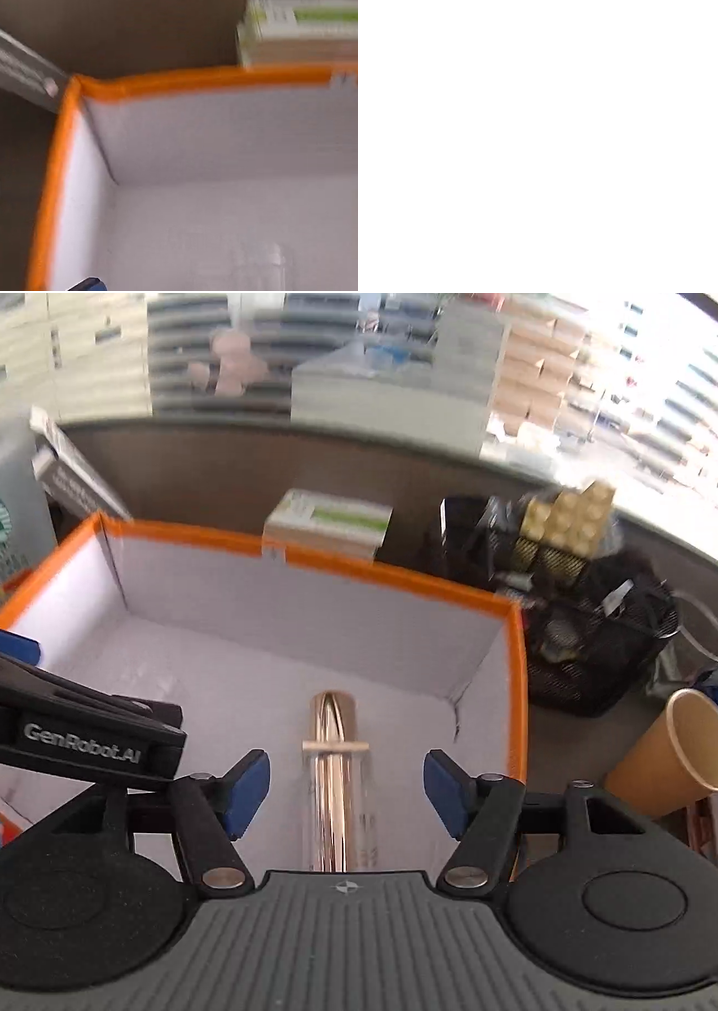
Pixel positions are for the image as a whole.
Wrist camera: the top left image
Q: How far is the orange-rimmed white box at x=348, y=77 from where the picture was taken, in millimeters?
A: About 198 millimeters from the camera.
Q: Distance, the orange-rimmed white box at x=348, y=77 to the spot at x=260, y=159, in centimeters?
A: Estimated: 8.3 centimeters.
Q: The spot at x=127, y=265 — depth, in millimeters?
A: Somewhere near 253 millimeters.
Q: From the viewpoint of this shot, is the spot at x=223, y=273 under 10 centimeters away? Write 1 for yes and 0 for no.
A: 0
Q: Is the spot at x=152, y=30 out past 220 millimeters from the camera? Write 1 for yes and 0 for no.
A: 1
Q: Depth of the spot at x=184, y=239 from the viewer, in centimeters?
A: The camera is 25.9 centimeters from the spot at x=184, y=239.
